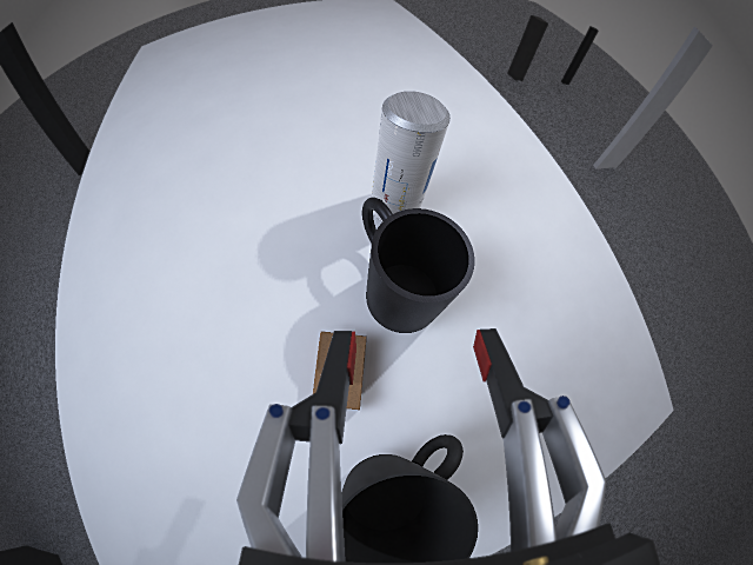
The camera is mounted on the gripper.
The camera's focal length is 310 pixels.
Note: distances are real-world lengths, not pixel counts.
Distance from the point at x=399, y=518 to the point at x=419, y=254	23.2 cm
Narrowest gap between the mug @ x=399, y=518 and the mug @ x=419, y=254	8.7 cm
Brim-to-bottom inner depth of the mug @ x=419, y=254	8.5 cm
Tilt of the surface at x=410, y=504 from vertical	90°
